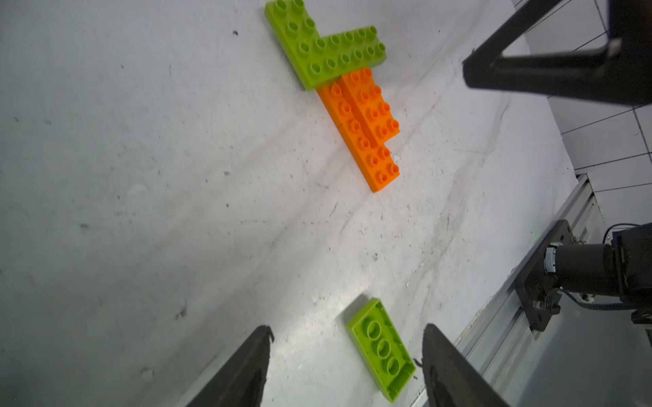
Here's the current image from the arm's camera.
For my depth test, please say which of pixel (555, 352) and pixel (605, 163) is the farther object.
pixel (605, 163)
I'd like the distance from the camera to pixel (329, 280). Use m. A rough figure will do.
0.18 meters
What's the z-distance of pixel (123, 135) from the camera, in m? A rough figure will do.
0.13 meters
Which one is more distant from the lens: pixel (512, 238) or pixel (101, 59)?
pixel (512, 238)
Does the gap between the lens and pixel (388, 225) exceed 0.09 meters? (yes/no)
yes
